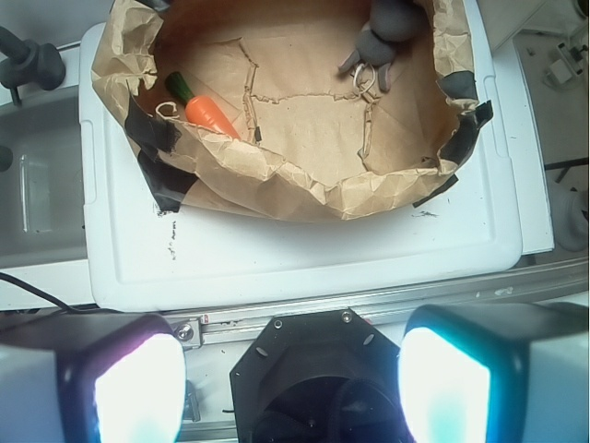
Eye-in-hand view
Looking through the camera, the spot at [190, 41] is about 29.4 centimetres away.
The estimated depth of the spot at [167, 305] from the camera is 29.0 centimetres.
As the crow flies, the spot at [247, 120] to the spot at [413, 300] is 23.7 centimetres.
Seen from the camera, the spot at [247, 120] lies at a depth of 29.1 centimetres.
